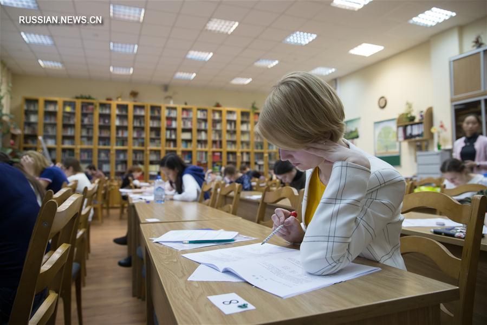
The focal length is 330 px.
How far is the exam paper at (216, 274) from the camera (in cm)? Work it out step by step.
Edges: (187, 279), (244, 281)
Physical span: about 13.0 cm
Apparent span = sqrt((244 - 187)^2 + (281 - 279)^2) = 57 px
Depth = focal length * physical span / apparent span = 330 * 13.0 / 57 = 75.3 cm
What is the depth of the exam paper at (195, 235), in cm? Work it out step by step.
Edges: (159, 236), (237, 234)
Physical span: about 29.1 cm
Apparent span = sqrt((237 - 159)^2 + (236 - 234)^2) = 78 px
Depth = focal length * physical span / apparent span = 330 * 29.1 / 78 = 123.1 cm
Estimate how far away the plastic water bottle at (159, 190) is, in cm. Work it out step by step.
Edges: (159, 178), (159, 203)
Physical span: about 21.4 cm
Apparent span = 203 - 178 = 25 px
Depth = focal length * physical span / apparent span = 330 * 21.4 / 25 = 282.5 cm
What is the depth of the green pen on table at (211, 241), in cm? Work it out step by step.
Edges: (182, 242), (235, 240)
Physical span: about 18.0 cm
Apparent span = sqrt((235 - 182)^2 + (242 - 240)^2) = 53 px
Depth = focal length * physical span / apparent span = 330 * 18.0 / 53 = 112.1 cm
